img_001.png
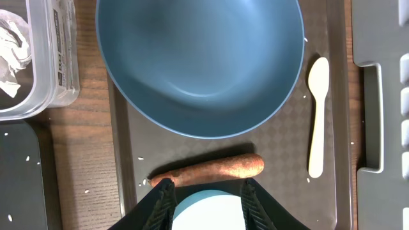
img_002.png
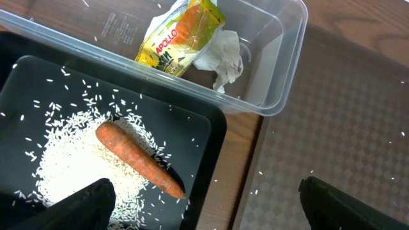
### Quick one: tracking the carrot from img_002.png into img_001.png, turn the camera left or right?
right

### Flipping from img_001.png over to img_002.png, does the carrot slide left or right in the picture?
left

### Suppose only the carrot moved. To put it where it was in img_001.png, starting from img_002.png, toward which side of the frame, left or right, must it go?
right

